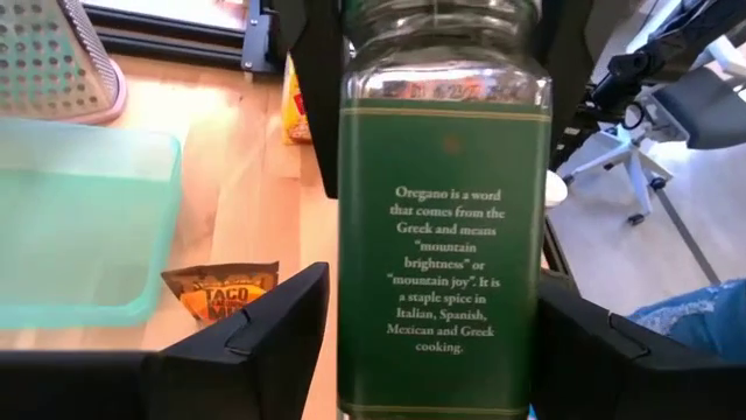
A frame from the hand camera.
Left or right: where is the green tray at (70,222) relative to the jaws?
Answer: left
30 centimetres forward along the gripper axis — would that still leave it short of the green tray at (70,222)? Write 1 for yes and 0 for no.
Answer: 0
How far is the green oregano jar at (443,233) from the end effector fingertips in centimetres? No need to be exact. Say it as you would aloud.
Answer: four centimetres
